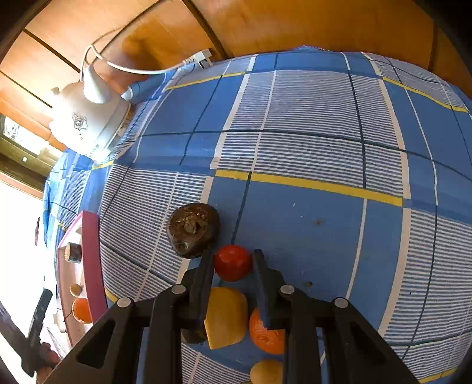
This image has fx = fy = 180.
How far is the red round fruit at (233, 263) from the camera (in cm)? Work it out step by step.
Real size ≈ 2.5 cm
Edge pixels: (232, 244), (234, 282)
Apparent size = √((234 - 232)² + (282 - 244)²) = 38 px
Distance from the camera = focal length × real size / apparent size = 180 × 2.5 / 38 = 11.8 cm
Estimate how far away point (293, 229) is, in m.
0.125
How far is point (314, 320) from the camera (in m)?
0.055
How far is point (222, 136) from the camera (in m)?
0.174
